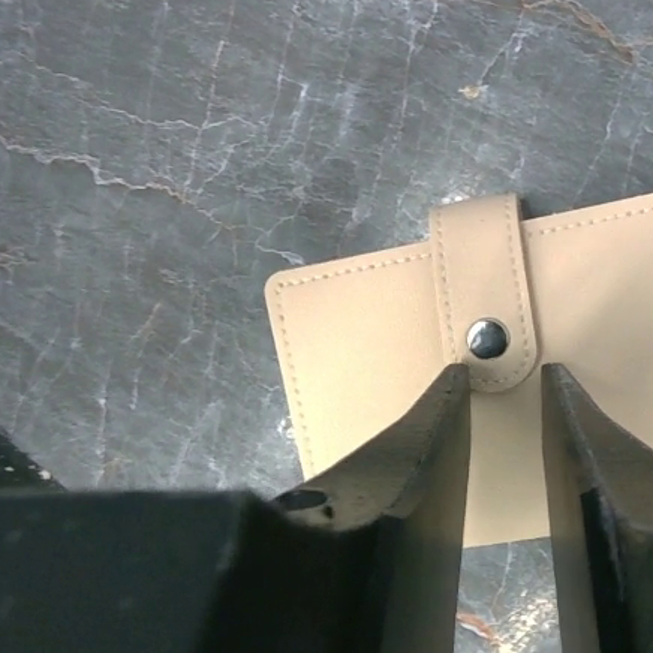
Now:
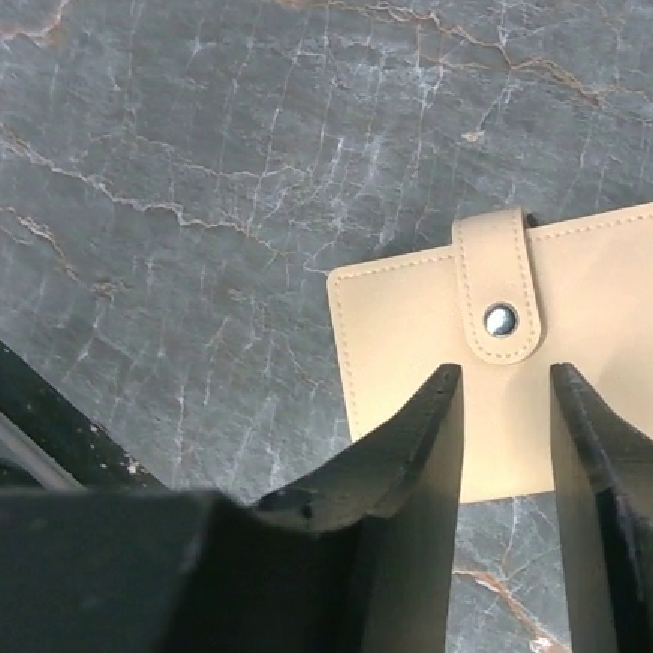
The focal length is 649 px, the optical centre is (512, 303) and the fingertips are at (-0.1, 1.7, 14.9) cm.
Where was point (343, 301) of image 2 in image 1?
[287, 314]
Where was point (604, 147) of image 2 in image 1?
[637, 115]
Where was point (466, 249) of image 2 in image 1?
[446, 246]
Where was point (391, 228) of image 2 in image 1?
[367, 203]
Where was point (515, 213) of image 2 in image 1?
[509, 202]
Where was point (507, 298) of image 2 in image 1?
[496, 311]
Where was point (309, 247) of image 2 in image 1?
[262, 221]
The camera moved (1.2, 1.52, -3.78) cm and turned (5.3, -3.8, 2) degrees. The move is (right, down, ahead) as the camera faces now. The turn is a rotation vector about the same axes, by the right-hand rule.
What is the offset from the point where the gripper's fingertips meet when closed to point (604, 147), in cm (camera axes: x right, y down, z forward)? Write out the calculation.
Match in image 1: (637, 115)
Lens distortion: small
Without the rotation = (637, 115) rotated by (-5.3, 3.8, -2) degrees = (673, 171)
Shift in x = 673 - 604 = 69 px
Pixels from centre = 673 - 512 = 161 px
Depth = (focal length * move right - pixels from centre * move ahead) / shift = (649 * 1.2 - 161 * (-3.78)) / 69 = (778.8 - (-608.58)) / 69 = 1387.38 / 69 = 20.1 cm
Right of the camera = (x - centre x) * depth / focal length = (604 - 512) * 20.1 / 649 = 2.8 cm
Down from the camera = (y - centre y) * depth / focal length = (147 - 303) * 20.1 / 649 = -4.8 cm
Offset = (right, down, depth) - fingertips = (2.8, -4.8, 20.1) - (-0.1, 1.7, 14.9) = (2.9, -6.5, 5.2) cm
Between the fingers? no
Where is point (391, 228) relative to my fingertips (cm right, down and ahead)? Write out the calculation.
Match in image 1: (367, 203)
Lens distortion: small
Without the rotation = (367, 203) rotated by (-5.3, 3.8, -2) degrees = (410, 269)
Shift in y = 269 - 228 = 41 px
Pixels from centre = 269 - 303 = -34 px
Depth = (focal length * move down - pixels from centre * move ahead) / shift = (649 * 1.52 - (-34) * (-3.78)) / 41 = (986.48 - 128.52) / 41 = 857.96 / 41 = 20.9 cm
Right of the camera = (x - centre x) * depth / focal length = (391 - 512) * 20.9 / 649 = -3.9 cm
Down from the camera = (y - centre y) * depth / focal length = (228 - 303) * 20.9 / 649 = -2.4 cm
Offset = (right, down, depth) - fingertips = (-3.9, -2.4, 20.9) - (-0.1, 1.7, 14.9) = (-3.8, -4.1, 6.0) cm
Between the fingers? no
